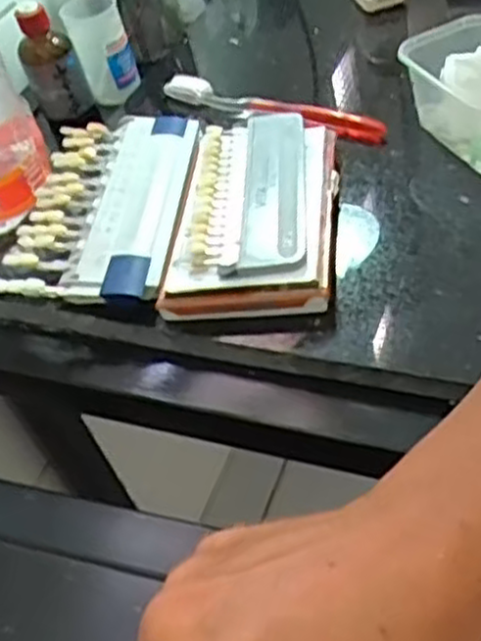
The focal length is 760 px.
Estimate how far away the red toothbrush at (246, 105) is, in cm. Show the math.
Edges: (164, 84), (386, 136)
Real size across the line of sight ≈ 16.9 cm
Apparent size = √((386 - 164)² + (136 - 84)²) = 228 px
Depth = focal length · real size / apparent size = 760 · 16.9 / 228 = 56.3 cm
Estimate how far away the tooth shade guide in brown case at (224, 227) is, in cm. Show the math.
Edges: (252, 116), (252, 318)
Real size across the line of sight ≈ 12.4 cm
Apparent size = 318 - 116 = 202 px
Depth = focal length · real size / apparent size = 760 · 12.4 / 202 = 46.7 cm
